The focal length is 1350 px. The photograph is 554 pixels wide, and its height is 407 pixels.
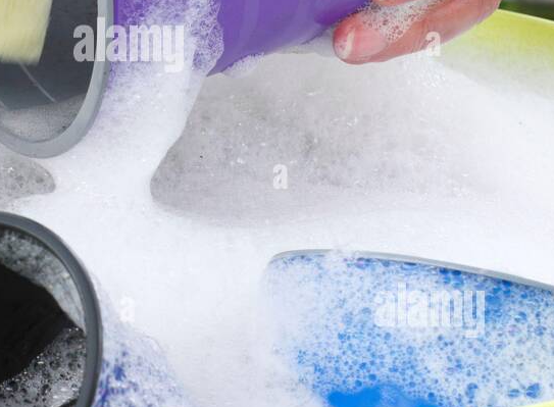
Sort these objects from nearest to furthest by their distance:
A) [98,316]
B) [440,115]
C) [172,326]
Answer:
[98,316] → [172,326] → [440,115]

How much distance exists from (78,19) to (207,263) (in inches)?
8.3

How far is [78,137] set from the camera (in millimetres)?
720

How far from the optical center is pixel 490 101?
0.95 meters

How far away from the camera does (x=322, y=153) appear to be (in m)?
0.93

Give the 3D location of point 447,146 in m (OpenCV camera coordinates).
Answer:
(0.11, -0.04, 0.92)

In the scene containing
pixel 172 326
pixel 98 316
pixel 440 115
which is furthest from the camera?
pixel 440 115

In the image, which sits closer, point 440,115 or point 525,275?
point 525,275

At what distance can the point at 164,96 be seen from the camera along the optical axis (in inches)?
28.7

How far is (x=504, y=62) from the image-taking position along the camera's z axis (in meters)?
1.02

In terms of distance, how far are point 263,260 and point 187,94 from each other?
103 millimetres

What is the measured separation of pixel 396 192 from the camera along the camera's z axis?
2.93 ft

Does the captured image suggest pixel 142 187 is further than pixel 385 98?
No

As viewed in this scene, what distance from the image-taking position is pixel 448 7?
87 cm

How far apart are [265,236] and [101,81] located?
16 cm

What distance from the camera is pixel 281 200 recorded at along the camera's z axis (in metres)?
0.87

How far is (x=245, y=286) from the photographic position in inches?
29.1

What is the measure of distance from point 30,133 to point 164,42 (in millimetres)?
147

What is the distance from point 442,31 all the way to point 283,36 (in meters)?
0.15

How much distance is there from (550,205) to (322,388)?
0.27m

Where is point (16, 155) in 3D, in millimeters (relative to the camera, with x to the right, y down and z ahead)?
(-178, -32, 917)

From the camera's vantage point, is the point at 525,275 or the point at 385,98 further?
the point at 385,98

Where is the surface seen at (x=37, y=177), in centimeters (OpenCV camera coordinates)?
(-16, -2, 89)
